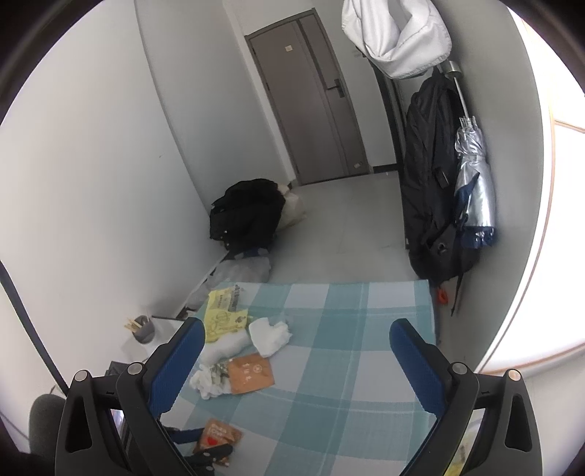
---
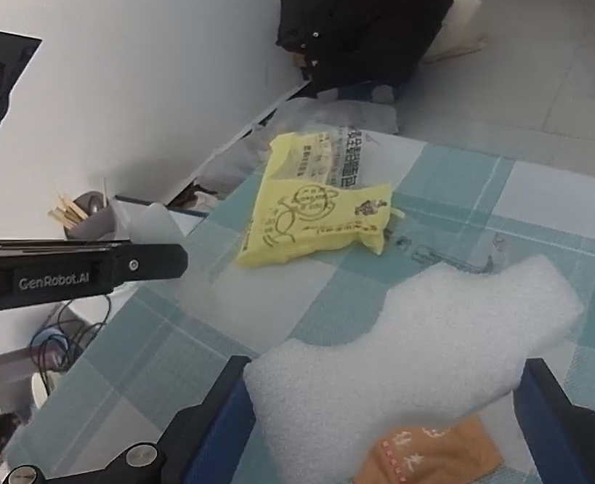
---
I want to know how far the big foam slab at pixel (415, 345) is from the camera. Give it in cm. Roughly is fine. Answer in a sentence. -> From the lens, the big foam slab at pixel (415, 345) is about 11 centimeters away.
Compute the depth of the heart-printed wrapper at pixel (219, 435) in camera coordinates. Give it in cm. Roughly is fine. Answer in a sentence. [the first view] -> The heart-printed wrapper at pixel (219, 435) lies at roughly 20 centimeters from the camera.
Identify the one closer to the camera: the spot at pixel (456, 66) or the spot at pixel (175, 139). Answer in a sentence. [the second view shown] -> Of the spot at pixel (456, 66) and the spot at pixel (175, 139), the shallower in depth is the spot at pixel (175, 139).
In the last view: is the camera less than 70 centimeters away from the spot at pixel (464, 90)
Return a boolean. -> false
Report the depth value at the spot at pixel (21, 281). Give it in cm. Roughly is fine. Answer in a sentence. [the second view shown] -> The spot at pixel (21, 281) is at a depth of 14 centimeters.
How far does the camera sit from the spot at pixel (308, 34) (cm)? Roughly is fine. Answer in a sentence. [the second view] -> Seen from the camera, the spot at pixel (308, 34) lies at a depth of 97 centimeters.
